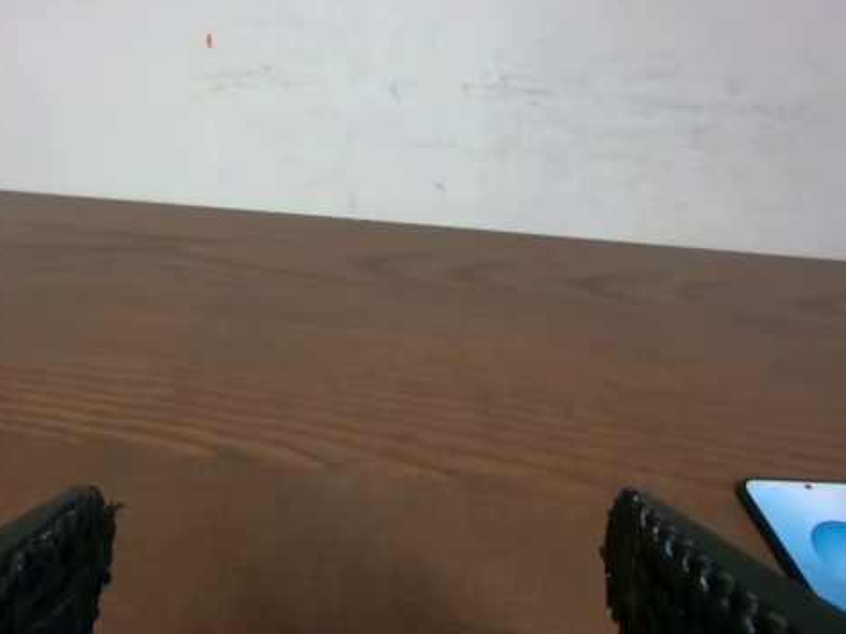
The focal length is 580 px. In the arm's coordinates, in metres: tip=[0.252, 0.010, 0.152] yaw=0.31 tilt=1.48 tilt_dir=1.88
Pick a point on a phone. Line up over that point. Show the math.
Phone: pixel (843, 542)
Going straight down, the gripper lands: below the picture
Error right in the picture ≈ 0.251 m
Error up in the picture ≈ 0.124 m
Picture right, in the arm's axes = (cos(yaw), sin(yaw)) = (cos(0.31), sin(0.31)) = (0.952, 0.305)
Picture up, in the arm's axes = (-sin(yaw), cos(yaw)) = (-0.305, 0.952)
Move = error right * picture right + error up * picture up = 0.251 * (0.952, 0.305) + 0.124 * (-0.305, 0.952) = (0.201, 0.195) m
New position = tip + move = (0.252, 0.010) + (0.201, 0.195) = (0.453, 0.205) m
Distance to move = sqrt(0.201^2 + 0.195^2) = 0.280 m
Lined up before moving (within 0.02 m)? 0.280 >= 0.02, so no
